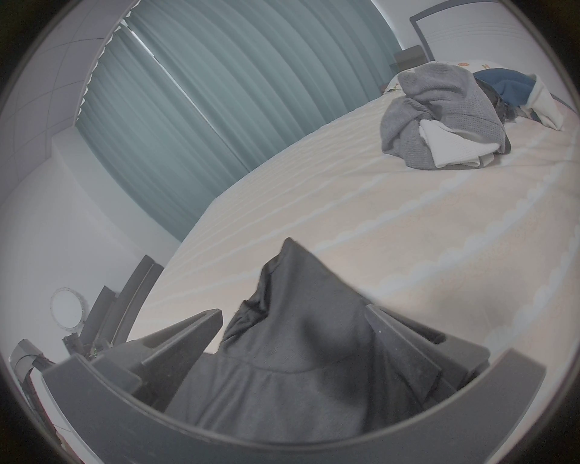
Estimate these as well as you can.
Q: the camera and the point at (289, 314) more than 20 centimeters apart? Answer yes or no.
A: No.
